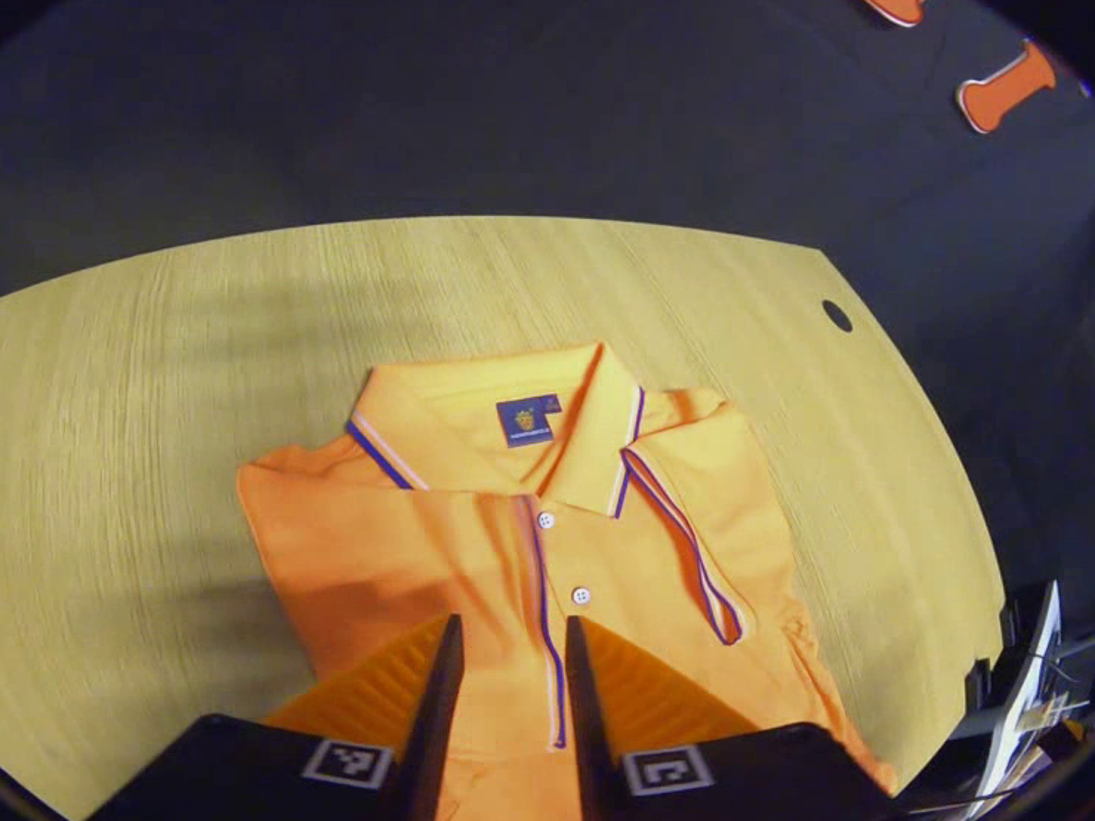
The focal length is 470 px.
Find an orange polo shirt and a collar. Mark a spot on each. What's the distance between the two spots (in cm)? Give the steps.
Orange polo shirt: at (536, 493), depth: about 25.0 cm
Collar: at (431, 460), depth: about 24.1 cm
Difference across the image: about 5.8 cm
Depth difference = 25.0 - 24.1 = 0.9 cm
Distance = sqrt(difference across the image^2 + depth difference^2) = sqrt(5.8^2 + 0.9^2) = 5.9 cm
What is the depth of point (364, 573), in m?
0.205
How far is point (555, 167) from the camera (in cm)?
31.9
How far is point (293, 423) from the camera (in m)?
0.239
